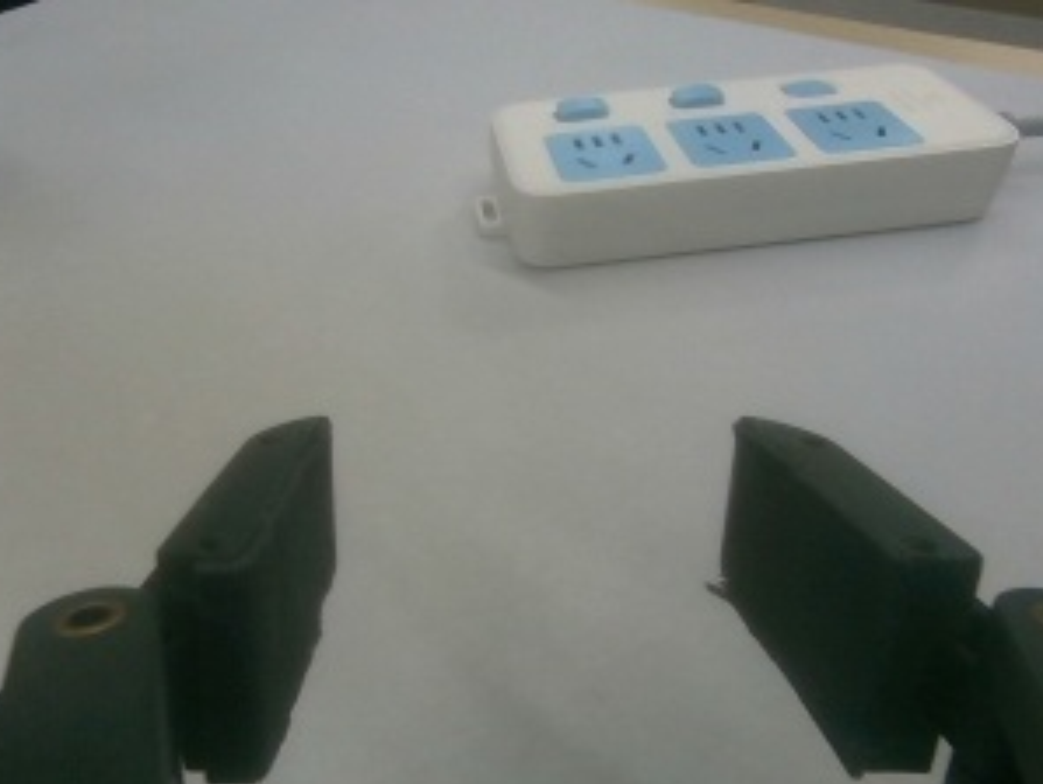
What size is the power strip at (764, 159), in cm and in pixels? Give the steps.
Actual size ≈ 16.8 cm
Edges: (498, 189), (1017, 131)
Size in the image = √((1017 - 498)² + (189 - 131)²) = 522 px
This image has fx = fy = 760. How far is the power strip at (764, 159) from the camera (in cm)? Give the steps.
Distance = focal length · actual size / size in the image = 760 · 16.8 / 522 = 24.5 cm
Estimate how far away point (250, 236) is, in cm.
28.3
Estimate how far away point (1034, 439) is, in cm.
19.1
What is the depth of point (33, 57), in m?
0.430
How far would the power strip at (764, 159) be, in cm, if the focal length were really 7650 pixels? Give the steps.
Distance = focal length · actual size / size in the image = 7650 · 16.8 / 522 = 246.2 cm
